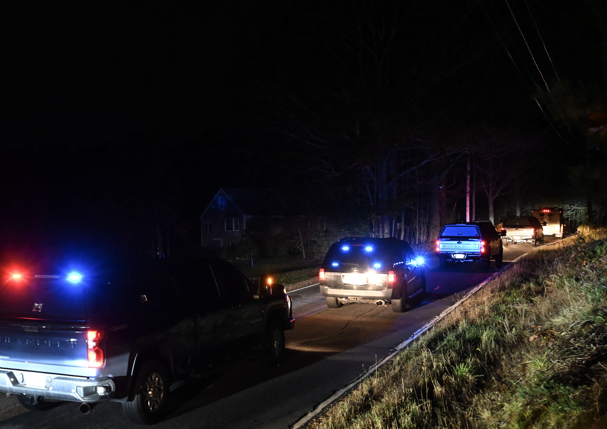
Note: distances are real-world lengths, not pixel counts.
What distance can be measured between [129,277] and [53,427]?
187cm

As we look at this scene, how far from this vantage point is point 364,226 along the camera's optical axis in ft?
106

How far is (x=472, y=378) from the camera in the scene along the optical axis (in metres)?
6.47

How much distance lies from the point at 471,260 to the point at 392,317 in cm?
993

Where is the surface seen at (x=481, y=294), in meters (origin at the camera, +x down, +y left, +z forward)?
(1.85, -4.08, 12.80)

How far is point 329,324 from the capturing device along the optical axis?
11.9m

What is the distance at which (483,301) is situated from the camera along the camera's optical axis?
1158cm

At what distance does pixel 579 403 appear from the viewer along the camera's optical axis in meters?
4.54

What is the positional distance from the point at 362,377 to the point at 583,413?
143 inches

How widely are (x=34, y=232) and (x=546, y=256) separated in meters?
26.4

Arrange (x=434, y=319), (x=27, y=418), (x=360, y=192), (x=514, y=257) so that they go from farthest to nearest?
1. (x=360, y=192)
2. (x=514, y=257)
3. (x=434, y=319)
4. (x=27, y=418)

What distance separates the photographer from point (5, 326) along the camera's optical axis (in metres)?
6.30

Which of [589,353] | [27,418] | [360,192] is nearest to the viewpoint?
[589,353]

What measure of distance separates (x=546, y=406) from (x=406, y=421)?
4.19 ft

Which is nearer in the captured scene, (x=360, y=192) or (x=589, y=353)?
(x=589, y=353)

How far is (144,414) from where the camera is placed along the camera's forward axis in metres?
6.27

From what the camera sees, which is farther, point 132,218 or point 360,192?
point 132,218

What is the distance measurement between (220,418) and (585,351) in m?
4.04

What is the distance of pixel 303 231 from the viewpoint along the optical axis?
3861cm

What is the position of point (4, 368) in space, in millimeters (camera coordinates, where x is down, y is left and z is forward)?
(1689, 3278, 6306)

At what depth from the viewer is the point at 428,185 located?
43.1m

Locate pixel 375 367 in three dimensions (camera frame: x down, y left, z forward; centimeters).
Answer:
(217, -103, 794)

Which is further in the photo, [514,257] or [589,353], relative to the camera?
[514,257]
